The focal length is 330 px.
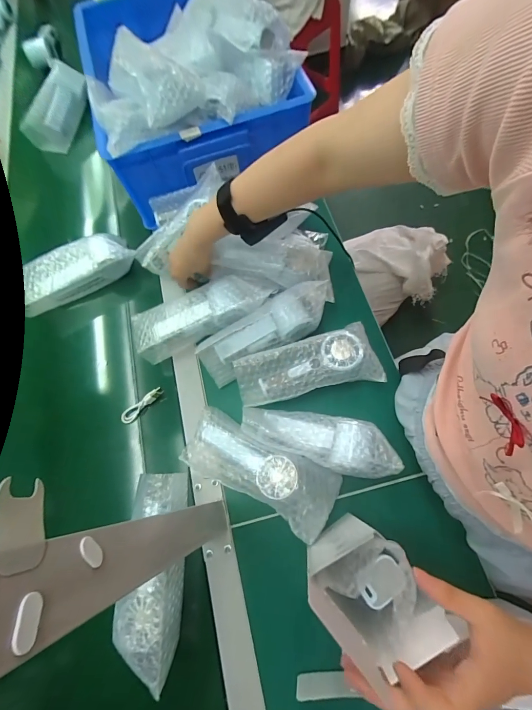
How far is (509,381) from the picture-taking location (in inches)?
7.80

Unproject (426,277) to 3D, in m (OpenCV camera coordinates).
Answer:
(0.474, -0.229, 0.971)

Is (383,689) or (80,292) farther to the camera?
(80,292)

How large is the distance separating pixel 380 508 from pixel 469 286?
1.38 meters

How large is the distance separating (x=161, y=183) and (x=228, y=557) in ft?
1.90

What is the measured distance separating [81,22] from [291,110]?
47.5cm

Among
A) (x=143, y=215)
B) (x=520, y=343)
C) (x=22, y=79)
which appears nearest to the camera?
(x=520, y=343)

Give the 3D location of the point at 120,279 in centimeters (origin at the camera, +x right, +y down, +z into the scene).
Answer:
(-27.7, -14.4, 62.6)

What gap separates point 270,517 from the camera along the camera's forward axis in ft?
1.48

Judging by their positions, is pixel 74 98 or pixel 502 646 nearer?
pixel 502 646

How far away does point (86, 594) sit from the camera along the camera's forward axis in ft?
0.51

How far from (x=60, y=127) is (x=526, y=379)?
39.12 inches

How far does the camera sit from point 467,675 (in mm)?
216

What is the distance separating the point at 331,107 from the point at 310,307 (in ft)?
5.70

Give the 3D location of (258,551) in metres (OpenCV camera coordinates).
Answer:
(-0.011, 0.265, 0.445)

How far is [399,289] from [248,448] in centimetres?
97.6

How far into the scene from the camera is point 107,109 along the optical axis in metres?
0.47

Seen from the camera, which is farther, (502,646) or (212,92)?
(212,92)

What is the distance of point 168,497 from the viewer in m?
0.40

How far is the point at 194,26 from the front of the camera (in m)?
0.50

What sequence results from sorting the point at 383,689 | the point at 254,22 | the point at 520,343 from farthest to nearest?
the point at 254,22 → the point at 383,689 → the point at 520,343

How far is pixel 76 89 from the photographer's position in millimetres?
767

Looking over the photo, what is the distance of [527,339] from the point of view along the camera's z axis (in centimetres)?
18.2
